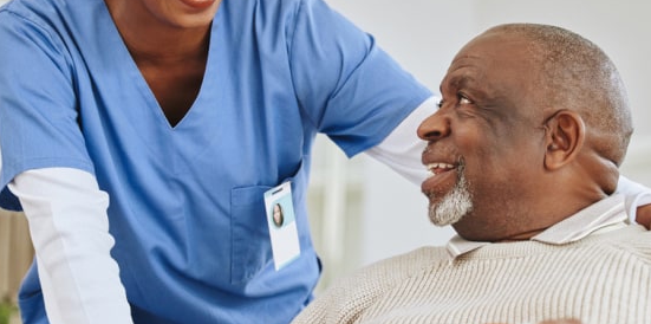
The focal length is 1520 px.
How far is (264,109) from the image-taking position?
1.96 m

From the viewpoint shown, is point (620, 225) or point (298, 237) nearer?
point (620, 225)

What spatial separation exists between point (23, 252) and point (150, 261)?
2079 mm

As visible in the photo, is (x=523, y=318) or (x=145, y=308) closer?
(x=523, y=318)

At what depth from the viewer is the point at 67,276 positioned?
1661 mm

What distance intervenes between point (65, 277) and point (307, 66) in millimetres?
465

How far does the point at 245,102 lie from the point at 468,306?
0.56 m

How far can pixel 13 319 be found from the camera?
389cm

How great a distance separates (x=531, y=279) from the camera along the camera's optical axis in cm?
150

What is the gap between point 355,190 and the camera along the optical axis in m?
5.04

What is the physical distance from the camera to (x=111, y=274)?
1692 millimetres

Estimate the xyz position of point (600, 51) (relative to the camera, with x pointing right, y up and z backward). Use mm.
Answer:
(312, 125, -1707)

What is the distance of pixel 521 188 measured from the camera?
5.41 ft

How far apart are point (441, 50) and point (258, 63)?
375 cm

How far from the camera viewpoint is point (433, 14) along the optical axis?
5.63 metres

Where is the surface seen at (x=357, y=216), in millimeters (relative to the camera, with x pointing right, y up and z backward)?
(106, -182, -5040)

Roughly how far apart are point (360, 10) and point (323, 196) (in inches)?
28.2

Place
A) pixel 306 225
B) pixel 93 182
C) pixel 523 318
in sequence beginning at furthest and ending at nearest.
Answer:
pixel 306 225 → pixel 93 182 → pixel 523 318

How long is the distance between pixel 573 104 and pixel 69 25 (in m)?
0.63

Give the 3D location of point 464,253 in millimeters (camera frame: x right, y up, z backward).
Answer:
(148, -98, -1615)

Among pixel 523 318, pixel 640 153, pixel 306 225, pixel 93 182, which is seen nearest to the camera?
pixel 523 318

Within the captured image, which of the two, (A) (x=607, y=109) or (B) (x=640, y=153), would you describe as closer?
(A) (x=607, y=109)

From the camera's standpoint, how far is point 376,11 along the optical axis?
5.33 meters
